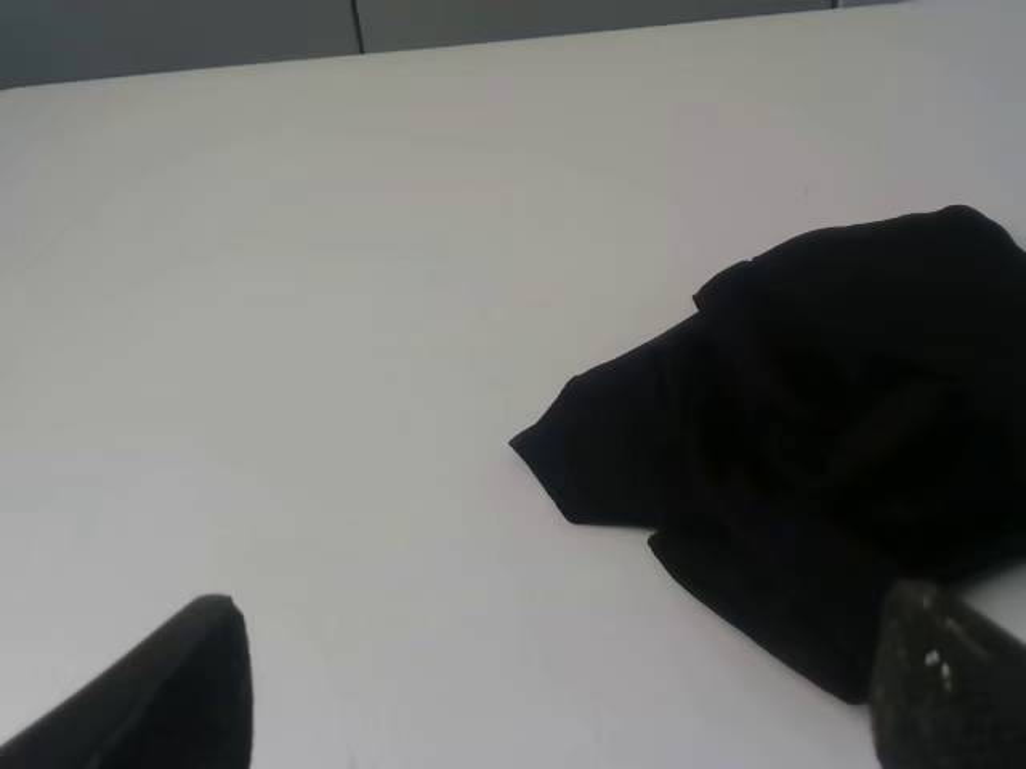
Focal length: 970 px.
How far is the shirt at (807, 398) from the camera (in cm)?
39.4
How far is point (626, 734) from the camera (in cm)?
37.5
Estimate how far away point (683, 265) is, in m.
0.537
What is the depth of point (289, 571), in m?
0.423
